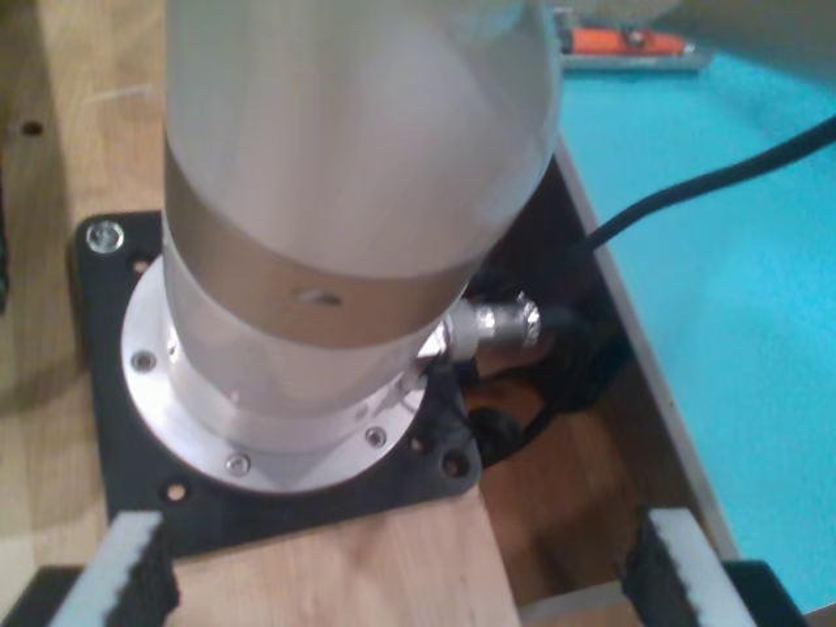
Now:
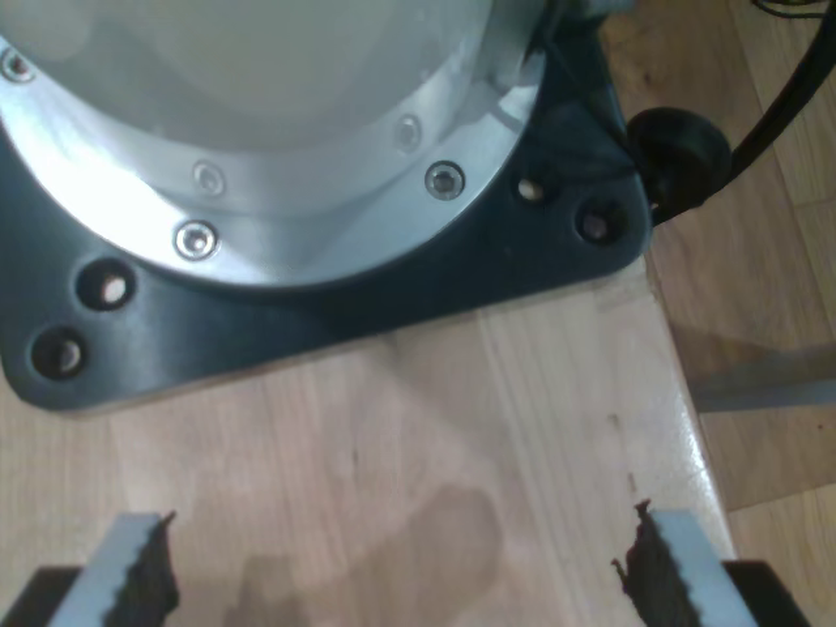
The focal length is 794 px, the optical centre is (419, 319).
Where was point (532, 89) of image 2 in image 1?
[421, 392]
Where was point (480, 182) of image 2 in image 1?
[393, 439]
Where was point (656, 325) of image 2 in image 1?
[485, 525]
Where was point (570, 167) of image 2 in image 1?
[439, 434]
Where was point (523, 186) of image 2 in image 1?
[413, 442]
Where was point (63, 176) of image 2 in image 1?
[169, 424]
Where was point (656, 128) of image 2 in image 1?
[484, 416]
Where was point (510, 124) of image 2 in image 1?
[409, 409]
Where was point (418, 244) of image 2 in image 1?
[363, 470]
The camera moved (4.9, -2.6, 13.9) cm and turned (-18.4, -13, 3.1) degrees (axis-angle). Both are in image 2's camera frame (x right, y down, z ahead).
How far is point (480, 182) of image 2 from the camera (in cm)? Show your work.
Same point in image 1: (393, 439)
Lens distortion: small
With the camera's turn undone = (393, 439) rotated by (18.4, 13, -3.1) degrees = (577, 177)
Disparity in x = 577 - 480 = 97 px
Pixels from centre = 577 - 419 = 158 px
Depth = (focal length * move right - pixels from centre * move ahead) / disparity = (794 * 4.9 - 158 * 13.9) / 97 = (3890.6 - 2196.2) / 97 = 1694.4 / 97 = 17.5 cm
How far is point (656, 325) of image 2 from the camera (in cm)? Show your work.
Same point in image 1: (485, 525)
Lens distortion: small
With the camera's turn undone = (485, 525) rotated by (18.4, 13, -3.1) degrees = (674, 259)
Disparity in y = 259 - 325 = -66 px
Pixels from centre = 259 - 319 = -60 px
Depth = (focal length * move down - pixels from centre * move ahead) / disparity = (794 * (-2.6) - (-60) * 13.9) / (-66) = (-2064.4 - (-834)) / (-66) = -1230.4 / (-66) = 18.6 cm
